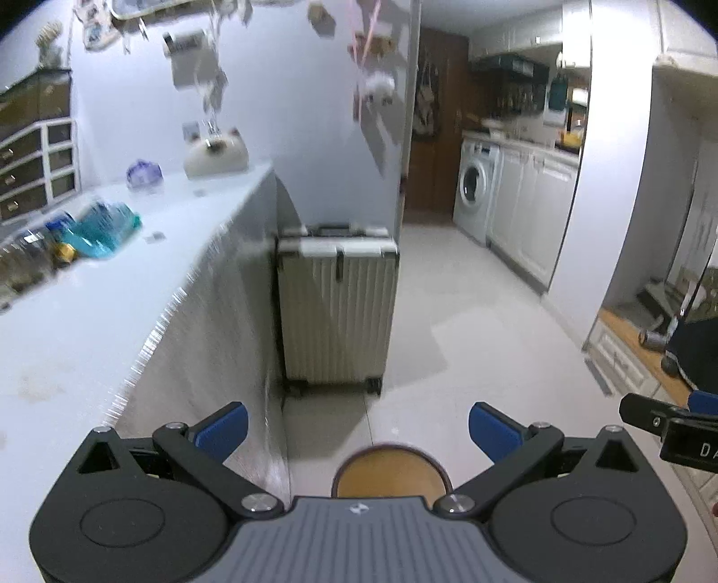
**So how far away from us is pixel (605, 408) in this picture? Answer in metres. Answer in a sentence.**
That's 1.13 m.

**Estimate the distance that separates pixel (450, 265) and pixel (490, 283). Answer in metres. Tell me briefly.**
Approximately 0.32 m.

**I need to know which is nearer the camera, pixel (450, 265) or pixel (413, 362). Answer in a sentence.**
That's pixel (413, 362).

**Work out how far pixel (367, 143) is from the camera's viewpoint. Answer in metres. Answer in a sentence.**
The depth is 0.92 m.

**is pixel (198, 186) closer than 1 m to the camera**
yes

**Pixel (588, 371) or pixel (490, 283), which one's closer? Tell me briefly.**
Going with pixel (588, 371).

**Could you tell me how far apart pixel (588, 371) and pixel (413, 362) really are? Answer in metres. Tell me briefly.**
Just about 0.89 m.

